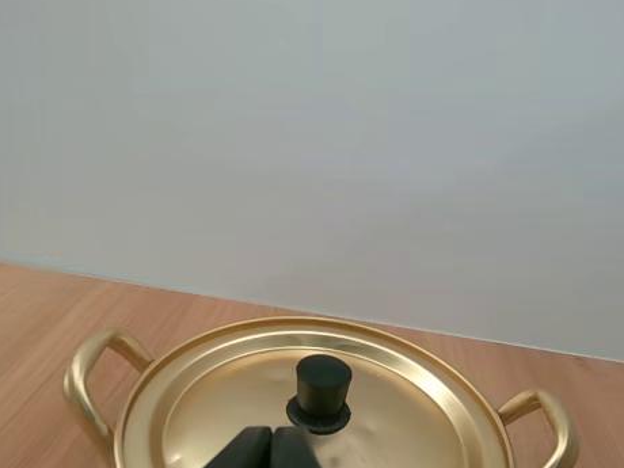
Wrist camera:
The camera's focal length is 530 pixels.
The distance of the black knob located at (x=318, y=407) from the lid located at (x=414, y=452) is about 2 in.
